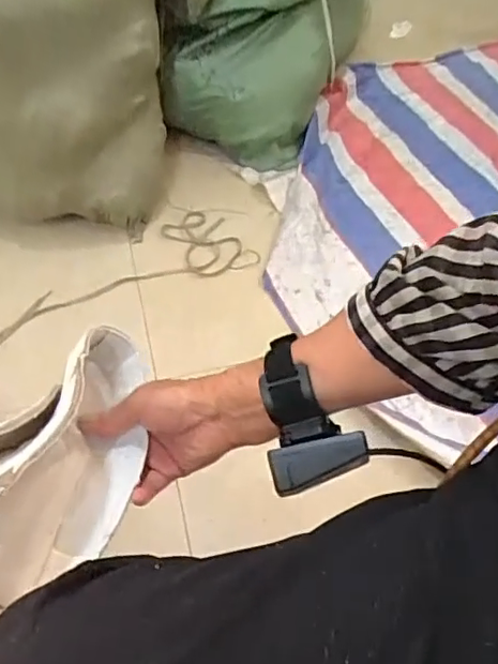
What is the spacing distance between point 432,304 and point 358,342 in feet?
0.18

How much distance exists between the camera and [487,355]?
34.4cm

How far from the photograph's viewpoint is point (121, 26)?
864 mm

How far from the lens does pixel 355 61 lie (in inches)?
51.23

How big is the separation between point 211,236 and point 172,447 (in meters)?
0.62

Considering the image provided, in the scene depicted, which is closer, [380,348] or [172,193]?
[380,348]

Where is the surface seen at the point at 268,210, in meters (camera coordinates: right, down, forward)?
(0.035, -0.209, 1.067)

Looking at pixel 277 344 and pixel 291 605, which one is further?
pixel 277 344

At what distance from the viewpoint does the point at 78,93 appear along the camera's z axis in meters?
0.90

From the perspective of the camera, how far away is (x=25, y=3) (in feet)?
2.77

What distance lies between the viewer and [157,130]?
1054mm

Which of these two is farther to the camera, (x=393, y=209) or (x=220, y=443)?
(x=393, y=209)

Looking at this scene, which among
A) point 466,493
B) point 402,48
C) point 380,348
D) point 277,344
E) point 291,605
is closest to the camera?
point 291,605

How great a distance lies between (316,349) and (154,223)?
2.317 feet

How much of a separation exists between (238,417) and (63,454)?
0.435ft

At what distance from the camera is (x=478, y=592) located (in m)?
0.28

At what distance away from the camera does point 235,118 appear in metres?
1.11

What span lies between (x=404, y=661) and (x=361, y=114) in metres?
1.08

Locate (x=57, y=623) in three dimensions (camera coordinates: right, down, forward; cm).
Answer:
(-8.0, 12.2, 25.6)

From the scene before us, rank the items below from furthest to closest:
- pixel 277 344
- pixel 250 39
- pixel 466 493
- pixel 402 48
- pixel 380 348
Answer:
pixel 402 48, pixel 250 39, pixel 277 344, pixel 380 348, pixel 466 493

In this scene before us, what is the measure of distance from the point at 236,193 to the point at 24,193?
354 millimetres

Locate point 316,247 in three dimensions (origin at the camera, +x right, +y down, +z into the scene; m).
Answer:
(0.112, -0.137, 1.012)

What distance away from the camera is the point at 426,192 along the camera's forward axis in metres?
1.10
